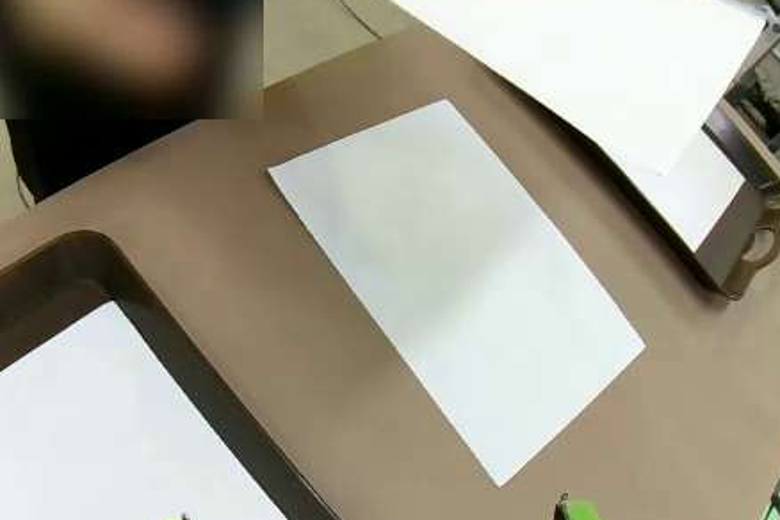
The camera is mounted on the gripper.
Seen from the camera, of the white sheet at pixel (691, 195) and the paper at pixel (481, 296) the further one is the white sheet.
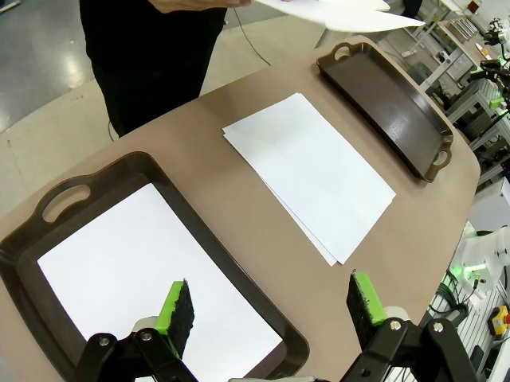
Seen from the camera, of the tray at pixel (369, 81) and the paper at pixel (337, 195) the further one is the tray.
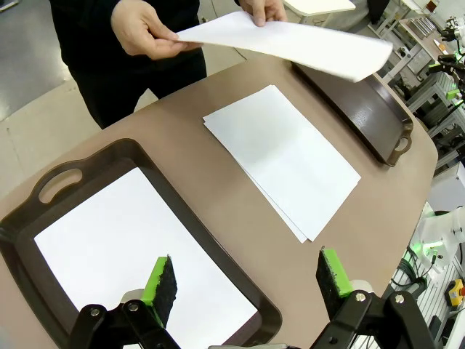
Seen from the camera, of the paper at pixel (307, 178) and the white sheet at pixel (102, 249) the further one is the paper.
